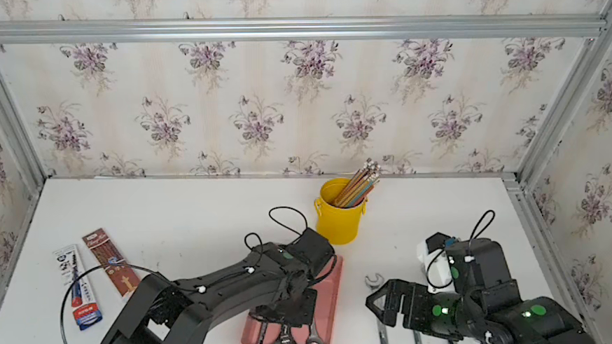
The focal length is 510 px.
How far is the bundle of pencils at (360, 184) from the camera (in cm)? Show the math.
Physical size ≈ 11.3 cm
Edges: (344, 208), (375, 160)
Size in the image = √((375 − 344)² + (208 − 160)²) = 57 px
Distance = focal length × physical size ÷ size in the image = 510 × 11.3 ÷ 57 = 101.1 cm
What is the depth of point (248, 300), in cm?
65.2
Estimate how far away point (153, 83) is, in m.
1.086
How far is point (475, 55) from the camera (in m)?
1.048
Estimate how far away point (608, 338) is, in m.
1.013
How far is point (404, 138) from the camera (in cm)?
120.1
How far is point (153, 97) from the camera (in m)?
1.109
